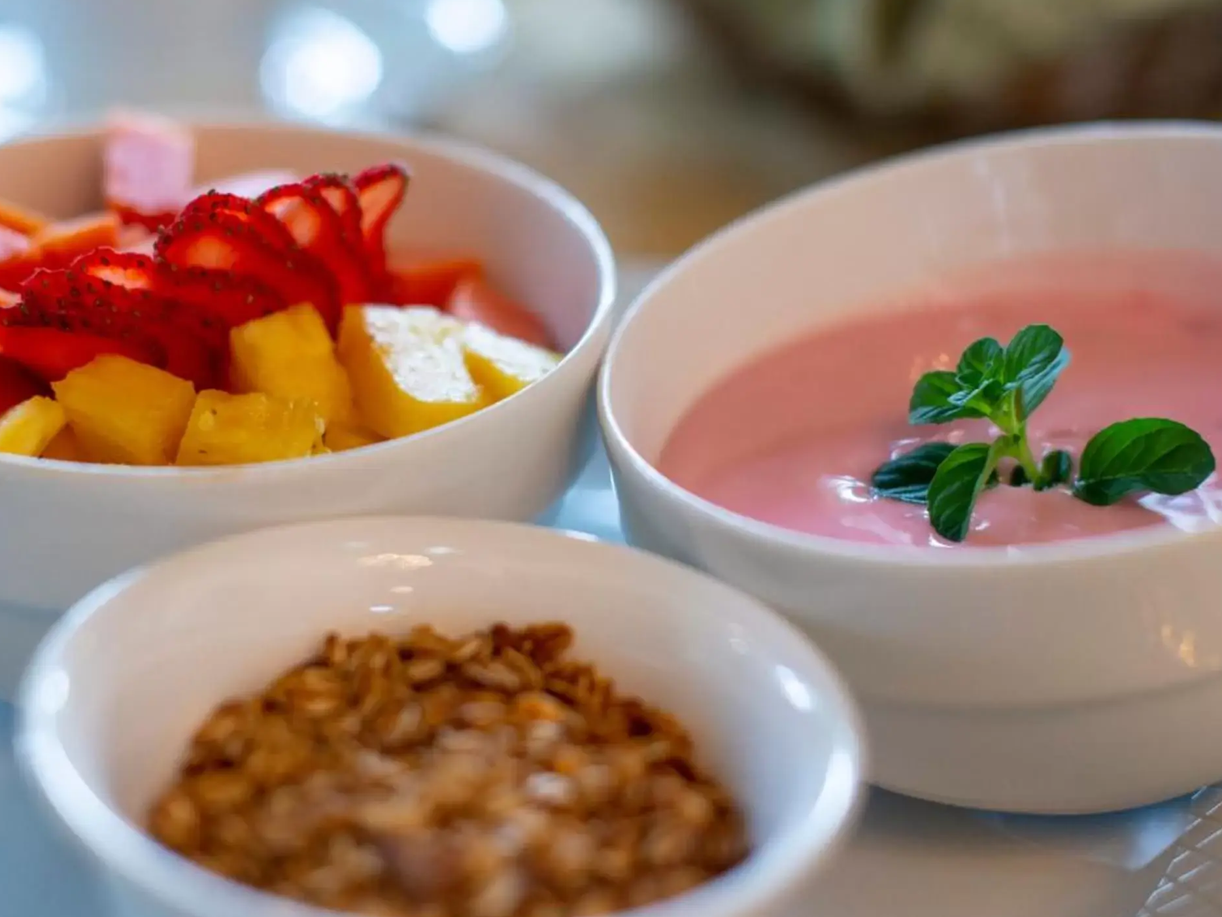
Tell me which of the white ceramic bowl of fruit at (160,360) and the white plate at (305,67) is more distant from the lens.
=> The white plate
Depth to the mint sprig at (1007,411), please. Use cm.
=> 40.2cm
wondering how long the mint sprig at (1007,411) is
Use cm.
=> 4.4cm
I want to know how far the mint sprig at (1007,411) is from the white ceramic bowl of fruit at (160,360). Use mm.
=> 118mm
